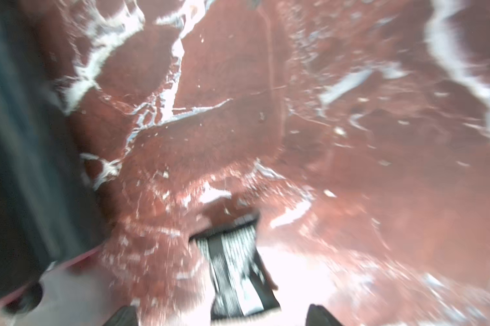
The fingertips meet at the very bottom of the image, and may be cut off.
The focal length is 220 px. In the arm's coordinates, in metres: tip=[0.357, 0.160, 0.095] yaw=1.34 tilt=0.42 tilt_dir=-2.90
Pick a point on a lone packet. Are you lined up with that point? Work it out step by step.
Lone packet: at (234, 273)
Going straight down, the gripper lands at: (237, 266)
Offset right in the picture ≈ -0.002 m
Offset up in the picture ≈ -0.006 m
Picture right, in the arm's axes = (cos(yaw), sin(yaw)) = (cos(1.34), sin(1.34)) = (0.229, 0.973)
Picture up, in the arm's axes = (-sin(yaw), cos(yaw)) = (-0.973, 0.229)
Move = offset right × picture right + offset up × picture up = -0.002 × (0.229, 0.973) + (-0.006) × (-0.973, 0.229) = (0.005, -0.003) m
New position = tip + move = (0.357, 0.160) + (0.005, -0.003) = (0.362, 0.157) m
Distance to move = √(0.005² + (-0.003)²) = 0.006 m
Lined up (within 0.02 m)? 0.006 < 0.02, so yes
